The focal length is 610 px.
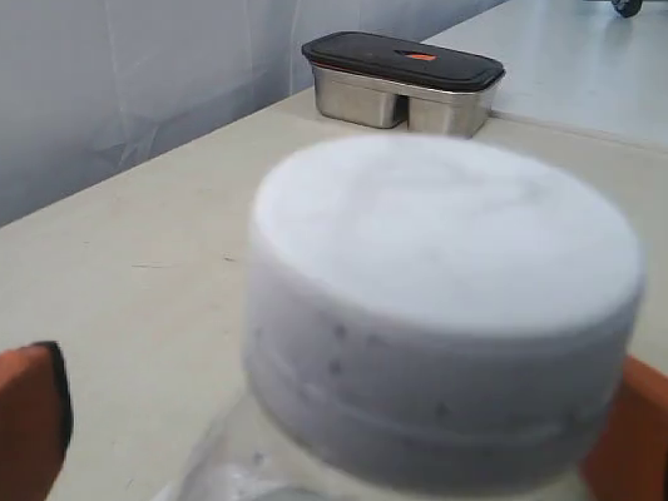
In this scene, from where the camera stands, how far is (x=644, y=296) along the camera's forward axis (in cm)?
46.3

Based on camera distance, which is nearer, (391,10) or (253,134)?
(253,134)

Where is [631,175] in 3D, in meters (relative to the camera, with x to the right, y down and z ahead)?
(0.304, -0.077, 0.648)

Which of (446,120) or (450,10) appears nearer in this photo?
(446,120)

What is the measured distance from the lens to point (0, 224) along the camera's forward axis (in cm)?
56.6

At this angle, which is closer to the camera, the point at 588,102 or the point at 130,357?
the point at 130,357

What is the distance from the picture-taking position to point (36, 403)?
0.348 feet

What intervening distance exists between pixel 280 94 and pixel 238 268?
0.487m

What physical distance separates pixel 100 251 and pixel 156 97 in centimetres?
26.6

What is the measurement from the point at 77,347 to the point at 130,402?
0.207 ft

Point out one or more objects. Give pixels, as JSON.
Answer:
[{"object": "cap", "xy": [444, 277]}]

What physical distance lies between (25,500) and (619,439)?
0.098 meters

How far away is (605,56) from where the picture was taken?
108.1 centimetres

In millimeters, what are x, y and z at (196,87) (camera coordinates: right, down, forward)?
(-166, -197, 729)

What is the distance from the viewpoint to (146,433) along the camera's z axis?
33.0 cm

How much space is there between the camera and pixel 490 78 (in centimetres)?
70.0

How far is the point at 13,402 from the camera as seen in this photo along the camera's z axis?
0.099 metres

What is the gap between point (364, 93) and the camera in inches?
28.35
